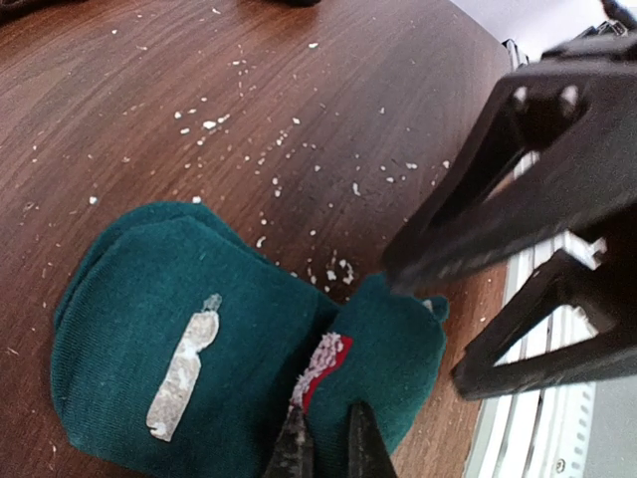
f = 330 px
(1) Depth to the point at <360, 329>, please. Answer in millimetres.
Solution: Approximately 96 millimetres.
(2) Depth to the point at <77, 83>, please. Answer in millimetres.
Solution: Approximately 114 millimetres.
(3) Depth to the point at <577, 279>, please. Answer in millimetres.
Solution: Approximately 105 millimetres.
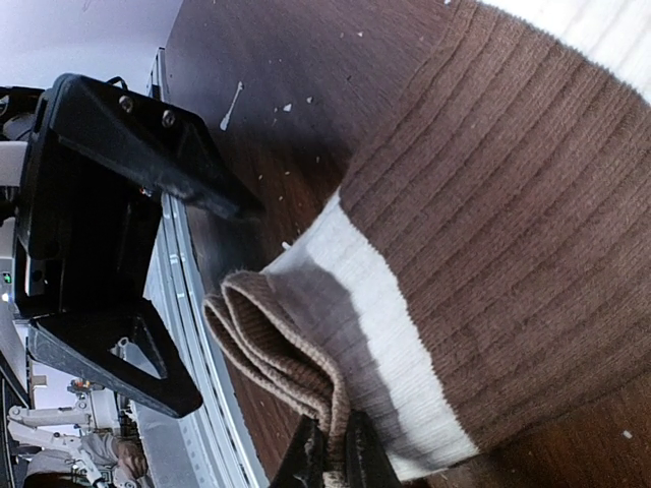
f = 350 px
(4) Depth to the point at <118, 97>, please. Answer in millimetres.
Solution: Approximately 94 millimetres.
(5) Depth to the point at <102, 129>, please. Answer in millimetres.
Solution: Approximately 87 millimetres.
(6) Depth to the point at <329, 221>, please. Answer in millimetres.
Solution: Approximately 107 millimetres.
